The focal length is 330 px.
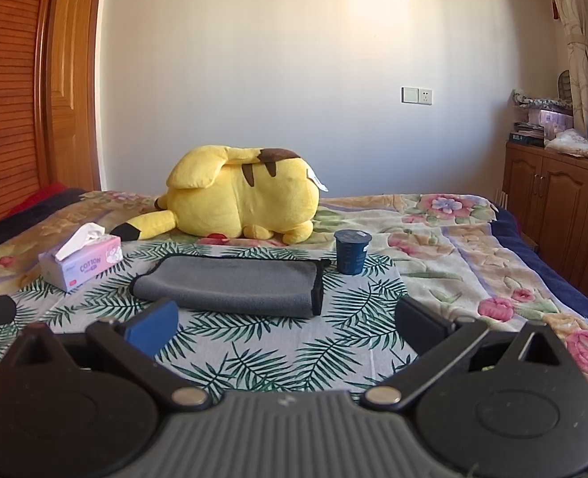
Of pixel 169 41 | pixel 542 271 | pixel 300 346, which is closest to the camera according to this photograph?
pixel 300 346

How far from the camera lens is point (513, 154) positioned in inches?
58.36

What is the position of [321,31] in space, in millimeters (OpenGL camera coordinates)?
(150, 1074, -1466)

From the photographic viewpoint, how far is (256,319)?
441mm

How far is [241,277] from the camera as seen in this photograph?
21.07 inches

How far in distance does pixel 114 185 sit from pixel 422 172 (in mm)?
1868

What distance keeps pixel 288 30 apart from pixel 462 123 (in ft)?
3.467

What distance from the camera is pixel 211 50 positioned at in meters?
1.550

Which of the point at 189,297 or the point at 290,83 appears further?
the point at 290,83

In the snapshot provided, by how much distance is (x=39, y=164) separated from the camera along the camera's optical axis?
32.14 inches

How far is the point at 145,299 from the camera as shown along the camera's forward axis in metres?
0.462

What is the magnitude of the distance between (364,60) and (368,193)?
718mm

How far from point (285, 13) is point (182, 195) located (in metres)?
1.314

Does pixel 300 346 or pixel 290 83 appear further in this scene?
pixel 290 83

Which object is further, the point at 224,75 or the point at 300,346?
the point at 224,75

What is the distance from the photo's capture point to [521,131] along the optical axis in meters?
1.401

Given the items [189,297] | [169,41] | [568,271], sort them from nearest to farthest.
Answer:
[189,297] → [568,271] → [169,41]

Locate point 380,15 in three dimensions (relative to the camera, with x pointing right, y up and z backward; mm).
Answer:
(464, 1161, -1396)

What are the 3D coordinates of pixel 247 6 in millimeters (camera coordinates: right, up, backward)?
(-245, 1249, -1444)

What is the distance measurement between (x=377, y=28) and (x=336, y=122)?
0.572m

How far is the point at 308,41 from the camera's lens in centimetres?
149.2

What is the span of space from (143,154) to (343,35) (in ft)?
4.368

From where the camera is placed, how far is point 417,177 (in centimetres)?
168.0
